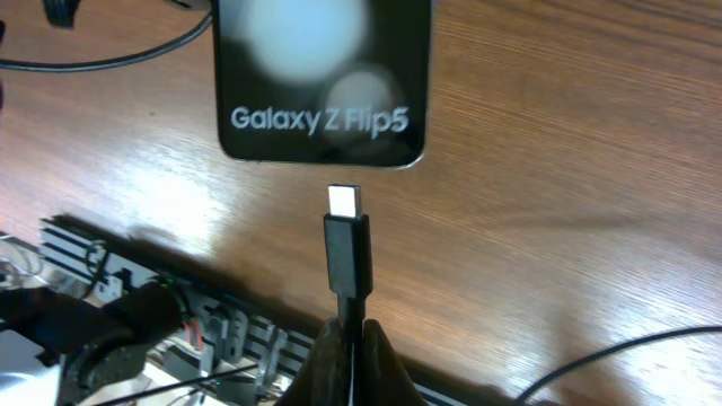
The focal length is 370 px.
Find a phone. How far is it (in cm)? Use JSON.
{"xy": [322, 60], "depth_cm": 11.3}
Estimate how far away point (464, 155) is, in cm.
30.6
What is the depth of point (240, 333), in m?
0.38
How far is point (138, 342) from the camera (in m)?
0.33
